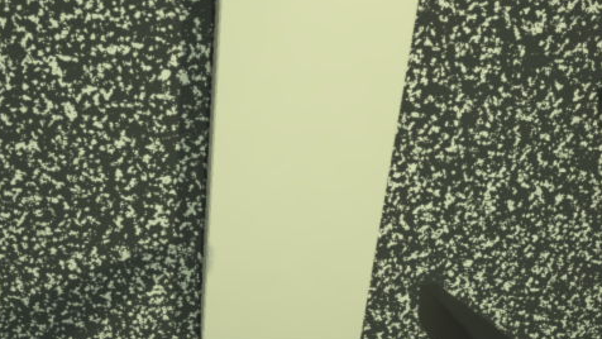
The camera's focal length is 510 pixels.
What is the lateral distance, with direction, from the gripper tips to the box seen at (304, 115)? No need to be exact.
right: 31 mm

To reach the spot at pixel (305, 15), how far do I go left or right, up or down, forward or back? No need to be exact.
right: 30 mm, then up: 68 mm, then forward: 79 mm

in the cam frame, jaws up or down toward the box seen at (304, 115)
up

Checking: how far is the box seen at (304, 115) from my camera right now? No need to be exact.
around 189 mm

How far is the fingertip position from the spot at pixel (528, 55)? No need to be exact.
around 185 mm

